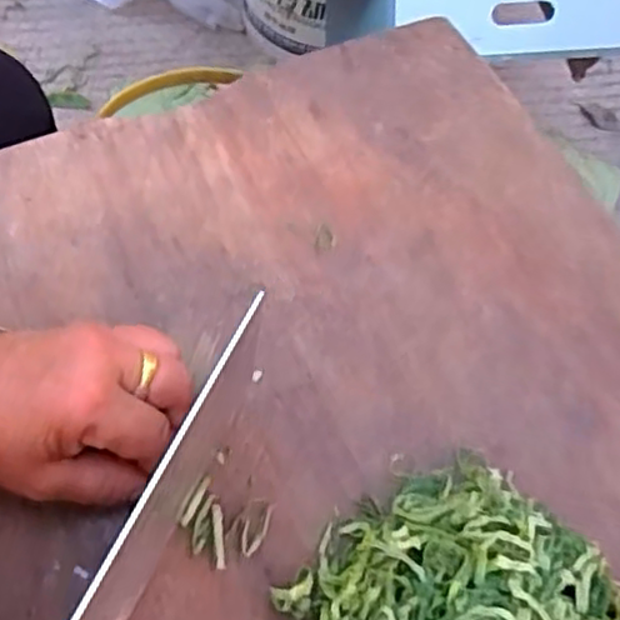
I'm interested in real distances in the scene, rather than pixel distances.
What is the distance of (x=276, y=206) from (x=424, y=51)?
0.164m

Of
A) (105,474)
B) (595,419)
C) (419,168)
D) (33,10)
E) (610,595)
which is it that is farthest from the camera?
(33,10)

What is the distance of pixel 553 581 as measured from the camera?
0.374 metres

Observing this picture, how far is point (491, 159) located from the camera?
0.485m

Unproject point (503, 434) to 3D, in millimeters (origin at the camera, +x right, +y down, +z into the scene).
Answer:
(90, 56, 414)

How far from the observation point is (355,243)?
17.54 inches

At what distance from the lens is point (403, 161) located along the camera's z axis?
0.478 meters

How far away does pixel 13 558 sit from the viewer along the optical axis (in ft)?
1.153

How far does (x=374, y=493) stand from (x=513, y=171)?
0.686 ft

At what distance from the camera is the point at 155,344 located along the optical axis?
14.11 inches

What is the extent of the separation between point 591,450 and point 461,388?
0.211ft

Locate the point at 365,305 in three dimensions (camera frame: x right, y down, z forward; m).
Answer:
(0.028, -0.005, 0.433)

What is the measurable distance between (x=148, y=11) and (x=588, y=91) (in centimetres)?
57.0

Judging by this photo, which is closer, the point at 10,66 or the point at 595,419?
the point at 595,419

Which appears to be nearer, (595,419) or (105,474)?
(105,474)

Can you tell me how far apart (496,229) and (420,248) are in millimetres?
45

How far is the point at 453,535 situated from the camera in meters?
0.377

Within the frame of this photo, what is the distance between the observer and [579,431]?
42.4 cm

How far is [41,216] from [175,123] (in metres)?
0.102

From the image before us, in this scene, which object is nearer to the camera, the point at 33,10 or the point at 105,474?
the point at 105,474

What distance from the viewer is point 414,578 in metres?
0.367

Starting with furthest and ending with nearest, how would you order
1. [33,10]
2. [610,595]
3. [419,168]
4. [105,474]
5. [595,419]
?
1. [33,10]
2. [419,168]
3. [595,419]
4. [610,595]
5. [105,474]

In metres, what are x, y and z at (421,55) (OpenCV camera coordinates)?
(0.073, -0.169, 0.517)
